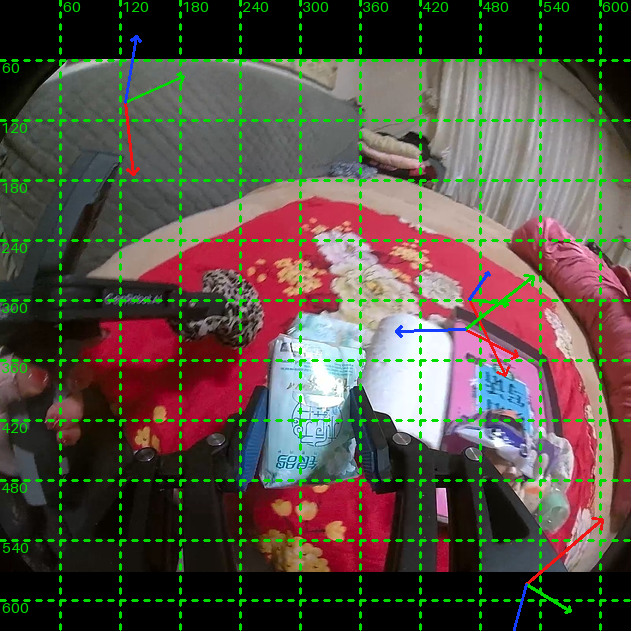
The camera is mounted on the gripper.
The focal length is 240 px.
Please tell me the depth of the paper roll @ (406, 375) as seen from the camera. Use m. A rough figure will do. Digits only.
0.18
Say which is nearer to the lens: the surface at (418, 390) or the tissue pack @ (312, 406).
tissue pack @ (312, 406)
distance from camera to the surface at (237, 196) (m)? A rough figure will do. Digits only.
0.74
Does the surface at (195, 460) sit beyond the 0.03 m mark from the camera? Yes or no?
Yes.
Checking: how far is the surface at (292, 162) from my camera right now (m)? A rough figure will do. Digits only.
0.91
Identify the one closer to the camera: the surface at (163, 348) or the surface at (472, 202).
surface at (163, 348)
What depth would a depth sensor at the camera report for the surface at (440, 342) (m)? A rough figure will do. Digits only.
0.21
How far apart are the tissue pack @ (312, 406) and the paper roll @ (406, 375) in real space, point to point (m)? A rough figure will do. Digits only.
0.10
